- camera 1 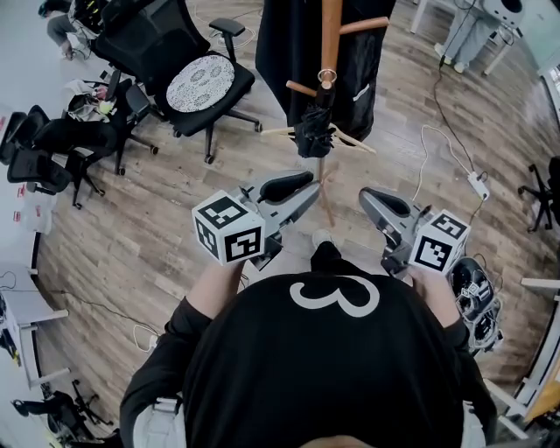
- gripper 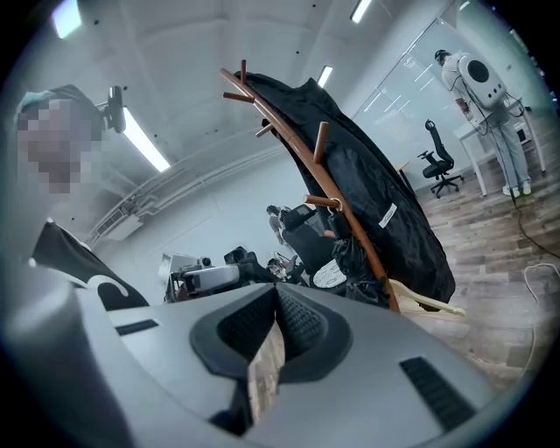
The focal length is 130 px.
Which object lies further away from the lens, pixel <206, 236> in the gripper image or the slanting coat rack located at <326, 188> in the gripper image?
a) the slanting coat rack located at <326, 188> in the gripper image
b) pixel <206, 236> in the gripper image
b

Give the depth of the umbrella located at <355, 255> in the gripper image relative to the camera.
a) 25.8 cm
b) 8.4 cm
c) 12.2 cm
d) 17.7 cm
a

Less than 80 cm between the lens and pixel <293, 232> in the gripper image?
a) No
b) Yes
a

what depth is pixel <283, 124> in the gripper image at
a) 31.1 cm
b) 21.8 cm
a

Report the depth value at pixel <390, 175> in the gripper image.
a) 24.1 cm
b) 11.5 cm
a

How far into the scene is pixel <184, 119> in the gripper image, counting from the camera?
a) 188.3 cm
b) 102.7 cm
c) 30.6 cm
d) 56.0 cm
a

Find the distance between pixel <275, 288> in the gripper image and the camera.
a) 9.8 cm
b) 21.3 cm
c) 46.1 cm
a

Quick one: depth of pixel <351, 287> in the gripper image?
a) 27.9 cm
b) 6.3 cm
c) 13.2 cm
a

